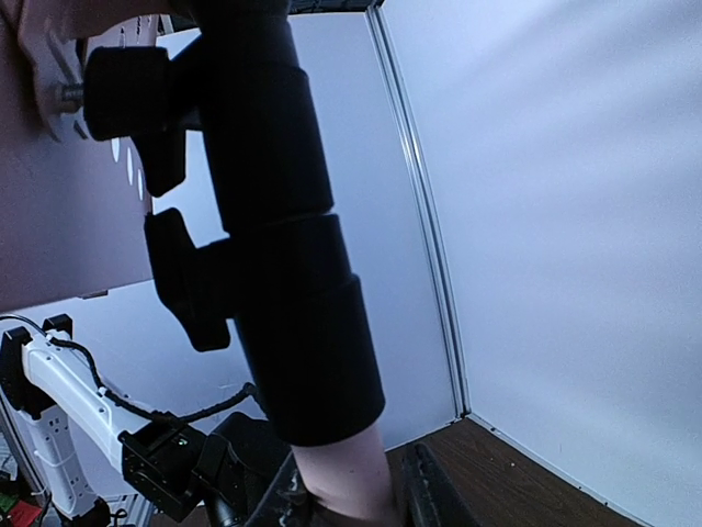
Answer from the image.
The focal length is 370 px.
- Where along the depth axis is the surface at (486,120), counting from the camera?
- about 51.8 centimetres
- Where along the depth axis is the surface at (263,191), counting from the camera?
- about 7.5 centimetres
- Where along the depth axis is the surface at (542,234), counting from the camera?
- about 46.6 centimetres
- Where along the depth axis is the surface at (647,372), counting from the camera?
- about 32.2 centimetres
